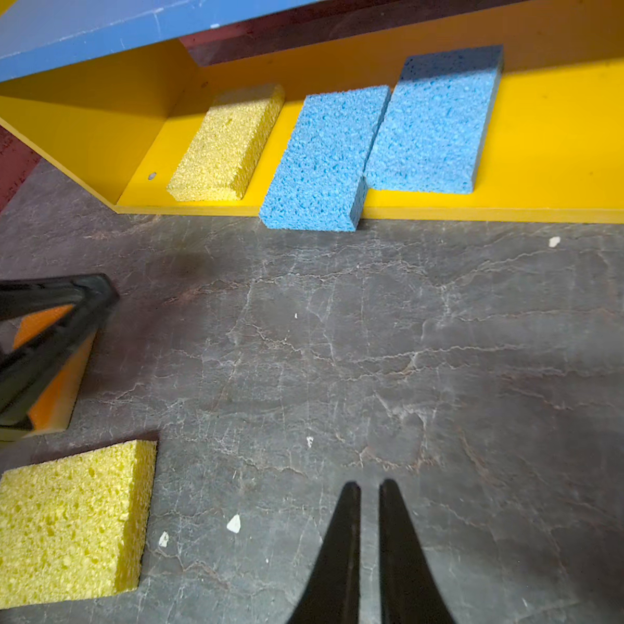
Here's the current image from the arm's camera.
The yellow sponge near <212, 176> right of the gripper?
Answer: no
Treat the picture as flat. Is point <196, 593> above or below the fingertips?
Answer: below
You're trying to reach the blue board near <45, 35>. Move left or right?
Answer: left
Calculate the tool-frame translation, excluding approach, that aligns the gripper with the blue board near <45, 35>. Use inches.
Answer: 7.4 inches to the left, then 5.1 inches up
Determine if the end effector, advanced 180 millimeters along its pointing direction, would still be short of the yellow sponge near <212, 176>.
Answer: yes
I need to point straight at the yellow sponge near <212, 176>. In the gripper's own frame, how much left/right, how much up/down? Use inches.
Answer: 5.1 inches to the left, then 1.8 inches up
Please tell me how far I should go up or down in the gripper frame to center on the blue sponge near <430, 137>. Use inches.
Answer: 3.0 inches up
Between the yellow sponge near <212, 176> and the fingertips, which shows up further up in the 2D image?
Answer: the yellow sponge near <212, 176>
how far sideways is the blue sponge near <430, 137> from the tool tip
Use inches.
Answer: 1.8 inches to the right
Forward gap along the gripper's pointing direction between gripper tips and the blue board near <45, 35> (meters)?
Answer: approximately 0.184 meters
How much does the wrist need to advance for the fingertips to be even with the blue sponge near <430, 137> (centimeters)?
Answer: approximately 20.0 centimeters
